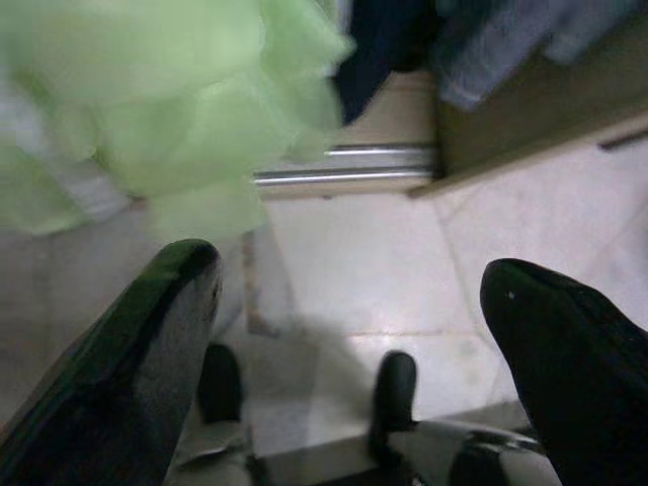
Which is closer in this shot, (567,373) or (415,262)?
(567,373)

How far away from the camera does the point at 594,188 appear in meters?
0.86

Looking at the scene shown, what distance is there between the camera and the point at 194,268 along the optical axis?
0.08 m

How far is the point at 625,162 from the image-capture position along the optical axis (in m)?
0.89

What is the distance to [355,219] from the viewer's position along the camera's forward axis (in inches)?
28.38

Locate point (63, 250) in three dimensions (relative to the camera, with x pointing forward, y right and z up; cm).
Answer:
(62.2, -40.0, -1.0)

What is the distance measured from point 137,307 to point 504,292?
7.6 centimetres

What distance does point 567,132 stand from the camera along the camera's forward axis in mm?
413

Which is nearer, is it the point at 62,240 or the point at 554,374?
the point at 554,374

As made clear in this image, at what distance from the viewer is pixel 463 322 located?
2.473 ft

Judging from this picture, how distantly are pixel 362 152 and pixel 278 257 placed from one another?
0.22 m

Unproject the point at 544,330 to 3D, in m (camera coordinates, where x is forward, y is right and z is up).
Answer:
(0.078, 0.042, -0.017)

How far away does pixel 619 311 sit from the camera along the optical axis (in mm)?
71

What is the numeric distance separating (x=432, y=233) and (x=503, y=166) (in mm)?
256

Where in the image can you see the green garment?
[172, 101]

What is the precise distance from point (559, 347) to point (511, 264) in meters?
0.02

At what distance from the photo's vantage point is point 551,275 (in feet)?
0.27

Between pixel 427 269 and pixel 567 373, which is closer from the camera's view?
pixel 567 373
